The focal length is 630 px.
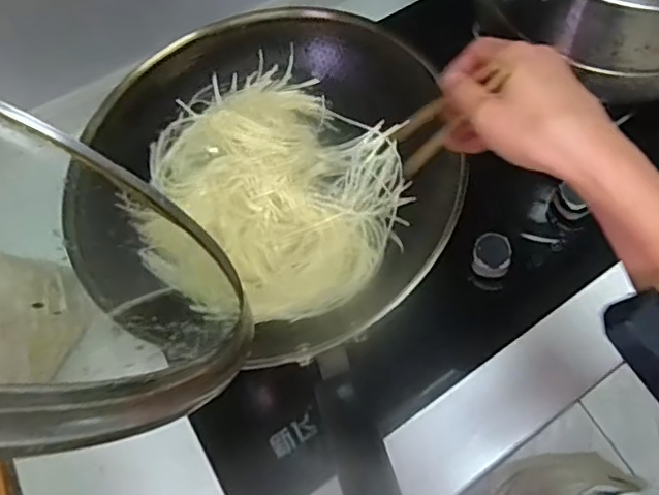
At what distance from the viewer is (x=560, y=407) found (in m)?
0.58

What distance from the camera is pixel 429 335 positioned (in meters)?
0.63

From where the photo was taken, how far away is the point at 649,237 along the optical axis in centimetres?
31.5

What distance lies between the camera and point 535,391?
58.9 centimetres

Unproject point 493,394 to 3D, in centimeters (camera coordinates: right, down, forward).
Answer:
(15.4, 13.0, 58.8)

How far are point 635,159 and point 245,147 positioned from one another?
1.248ft

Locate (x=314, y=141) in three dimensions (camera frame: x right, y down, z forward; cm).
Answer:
(-1.1, -10.6, 61.4)

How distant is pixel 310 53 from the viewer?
2.004 feet

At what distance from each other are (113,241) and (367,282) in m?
0.21

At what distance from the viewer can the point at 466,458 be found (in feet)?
1.87

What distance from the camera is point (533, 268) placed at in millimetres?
626

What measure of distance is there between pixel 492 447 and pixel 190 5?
567 mm

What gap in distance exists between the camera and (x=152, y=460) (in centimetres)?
61.8

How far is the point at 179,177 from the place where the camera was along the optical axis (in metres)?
0.61

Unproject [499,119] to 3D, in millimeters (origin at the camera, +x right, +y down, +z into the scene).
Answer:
(95, -71, 333)

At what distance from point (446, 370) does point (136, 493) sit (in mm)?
286

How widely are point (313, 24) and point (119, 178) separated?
9.56 inches
